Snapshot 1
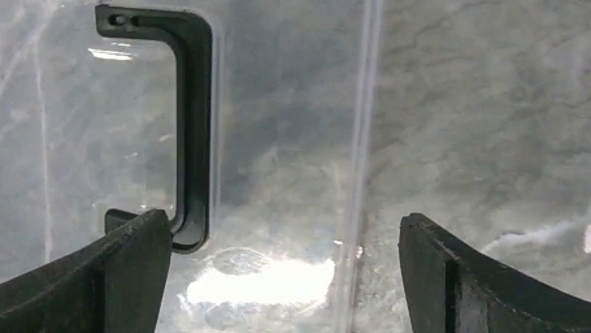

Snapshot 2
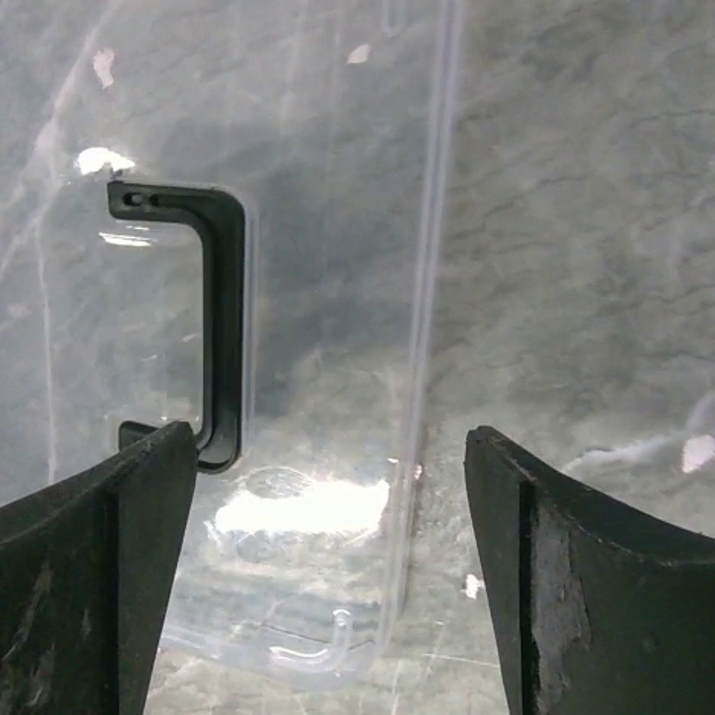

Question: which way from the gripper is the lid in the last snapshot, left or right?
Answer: left

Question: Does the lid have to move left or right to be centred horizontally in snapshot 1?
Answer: right

